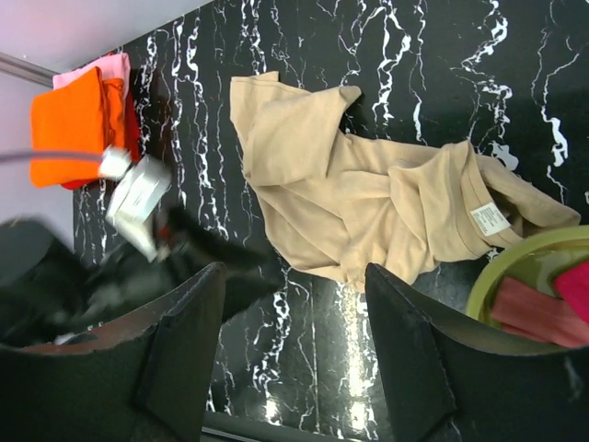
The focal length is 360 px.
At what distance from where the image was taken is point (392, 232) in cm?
43.2

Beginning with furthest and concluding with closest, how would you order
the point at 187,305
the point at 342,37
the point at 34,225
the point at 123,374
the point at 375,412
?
the point at 342,37 > the point at 375,412 > the point at 34,225 > the point at 187,305 > the point at 123,374

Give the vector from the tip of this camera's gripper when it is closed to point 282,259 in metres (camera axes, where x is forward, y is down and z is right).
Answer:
(0.390, 0.032, -0.022)

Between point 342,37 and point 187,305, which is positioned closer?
point 187,305

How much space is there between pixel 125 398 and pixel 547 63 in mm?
488

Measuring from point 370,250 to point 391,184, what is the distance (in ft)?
0.27

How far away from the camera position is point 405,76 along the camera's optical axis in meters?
0.46

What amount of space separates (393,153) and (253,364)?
37.5 cm

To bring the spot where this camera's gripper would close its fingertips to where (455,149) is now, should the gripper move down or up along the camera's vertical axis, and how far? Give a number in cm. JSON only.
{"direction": "up", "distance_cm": 9.4}

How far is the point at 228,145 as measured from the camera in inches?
23.42

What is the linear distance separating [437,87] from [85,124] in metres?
0.59

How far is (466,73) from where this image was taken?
1.399 ft

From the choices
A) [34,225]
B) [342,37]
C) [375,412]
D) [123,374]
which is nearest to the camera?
[123,374]

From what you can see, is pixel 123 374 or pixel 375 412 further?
pixel 375 412

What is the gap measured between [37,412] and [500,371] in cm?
6.4

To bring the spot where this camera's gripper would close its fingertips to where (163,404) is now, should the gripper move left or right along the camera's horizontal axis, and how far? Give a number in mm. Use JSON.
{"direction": "left", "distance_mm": 29}

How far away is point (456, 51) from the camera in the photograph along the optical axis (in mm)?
432

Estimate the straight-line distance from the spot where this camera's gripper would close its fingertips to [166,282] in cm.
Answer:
19.3

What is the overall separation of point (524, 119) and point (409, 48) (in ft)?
0.55

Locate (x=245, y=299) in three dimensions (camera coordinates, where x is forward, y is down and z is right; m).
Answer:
(0.350, 0.072, -0.051)

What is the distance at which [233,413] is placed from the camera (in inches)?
22.59

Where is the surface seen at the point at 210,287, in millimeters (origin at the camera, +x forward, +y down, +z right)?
(124, 22, -30)

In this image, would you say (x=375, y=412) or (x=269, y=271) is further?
(x=269, y=271)

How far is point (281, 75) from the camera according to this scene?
1.806 ft

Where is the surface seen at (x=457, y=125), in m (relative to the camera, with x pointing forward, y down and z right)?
(0.429, -0.119, 0.191)

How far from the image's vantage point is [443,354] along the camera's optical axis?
0.07 metres

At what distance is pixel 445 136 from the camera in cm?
43.5
